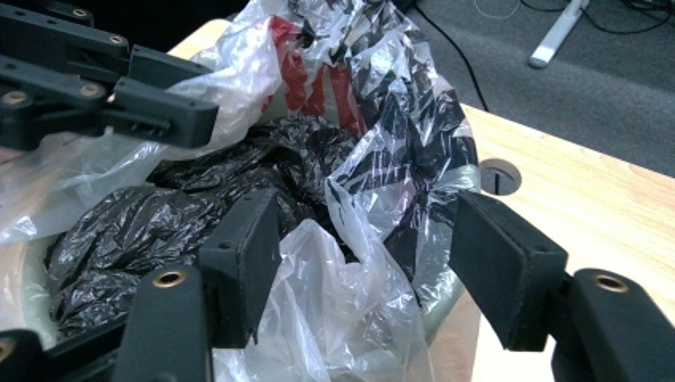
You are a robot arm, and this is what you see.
what depth is the spot at 180,284 at
(in centimetres)
Answer: 6.3 centimetres.
Length of the straight line joining the spot at 180,284 and the spot at 457,62? (in centimetres)
Answer: 148.8 centimetres.
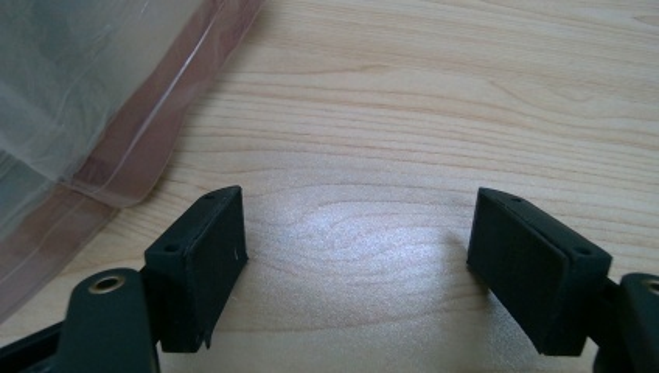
what depth is the spot at 103,314 at
(in centimetres)
Answer: 5.4 centimetres.
Length of the straight line joining the spot at 404,27 and the spot at 103,314? (in centimetres)
Answer: 16.1 centimetres.
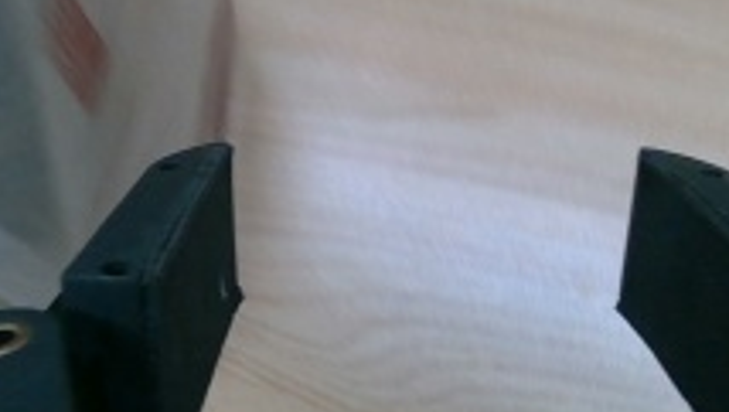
what depth is the spot at 665,66 at
(in centimetres)
Answer: 21.6 centimetres.
Length of the straight line joining the spot at 665,66 and the spot at 604,243? (in centimetres)
Answer: 6.0 centimetres.
